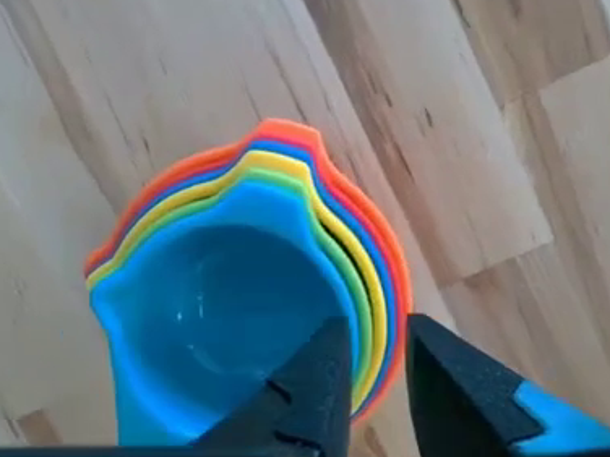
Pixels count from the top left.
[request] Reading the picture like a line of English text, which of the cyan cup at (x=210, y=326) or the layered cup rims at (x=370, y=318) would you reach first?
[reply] the cyan cup
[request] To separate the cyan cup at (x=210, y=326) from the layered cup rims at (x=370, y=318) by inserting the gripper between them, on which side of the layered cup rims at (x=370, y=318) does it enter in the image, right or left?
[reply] left
